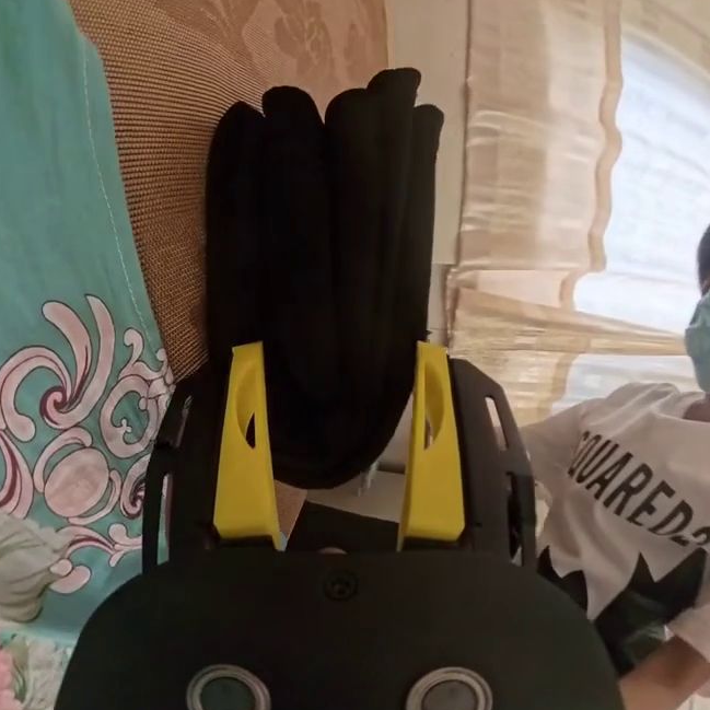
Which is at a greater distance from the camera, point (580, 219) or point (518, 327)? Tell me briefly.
Looking at point (580, 219) and point (518, 327), the one further back is point (518, 327).
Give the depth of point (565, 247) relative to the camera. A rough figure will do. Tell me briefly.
Point (565, 247) is at a depth of 1.3 meters.
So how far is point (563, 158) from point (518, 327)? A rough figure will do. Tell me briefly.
Point (563, 158) and point (518, 327) sit about 0.9 meters from each other.
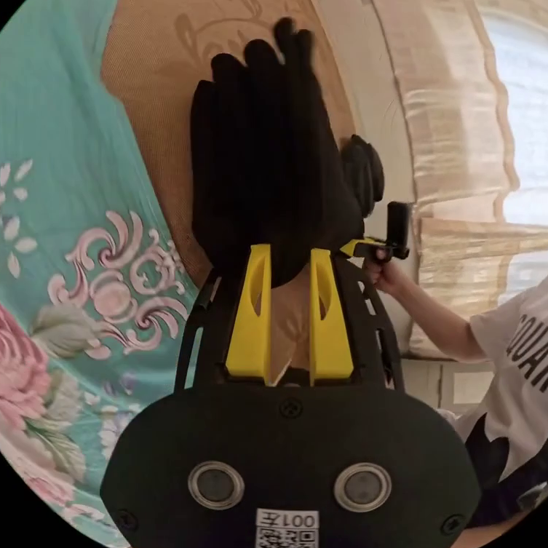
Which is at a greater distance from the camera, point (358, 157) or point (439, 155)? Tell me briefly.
Looking at point (358, 157) and point (439, 155), the one further back is point (439, 155).
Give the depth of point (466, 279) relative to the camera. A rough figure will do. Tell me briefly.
Point (466, 279) is at a depth of 1.2 meters.
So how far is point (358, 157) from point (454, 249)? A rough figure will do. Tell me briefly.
Point (358, 157) and point (454, 249) sit about 1.1 meters from each other.
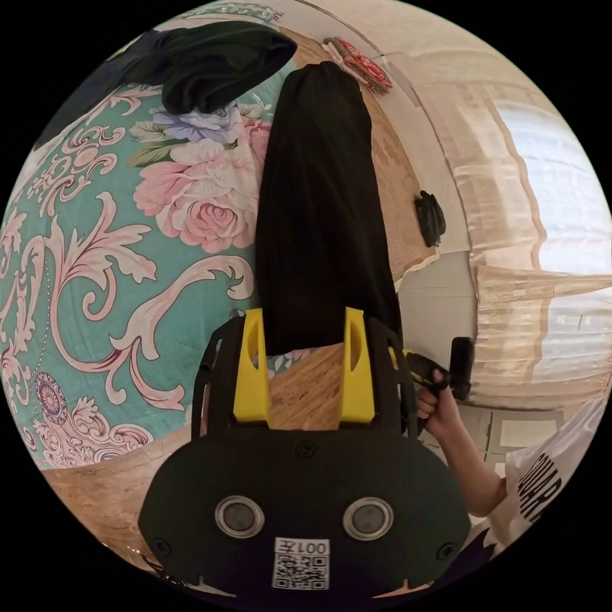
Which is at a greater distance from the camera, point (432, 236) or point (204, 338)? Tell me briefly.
Looking at point (432, 236) and point (204, 338), the one further back is point (432, 236).
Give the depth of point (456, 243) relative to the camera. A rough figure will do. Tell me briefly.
Point (456, 243) is at a depth of 1.2 meters.
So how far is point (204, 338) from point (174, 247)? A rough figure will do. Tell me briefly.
Point (204, 338) and point (174, 247) sit about 0.1 meters from each other.
